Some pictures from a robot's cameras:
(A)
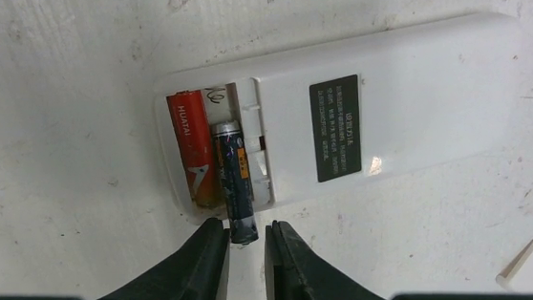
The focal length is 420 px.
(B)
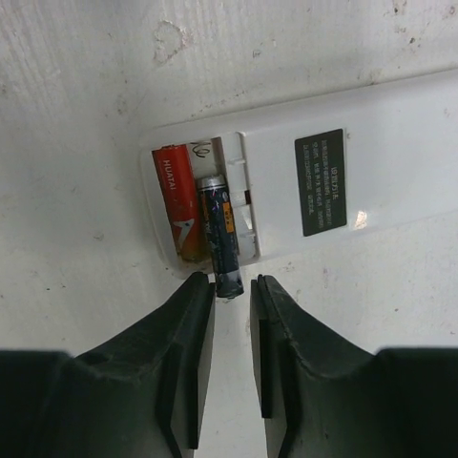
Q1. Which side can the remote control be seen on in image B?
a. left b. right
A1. b.

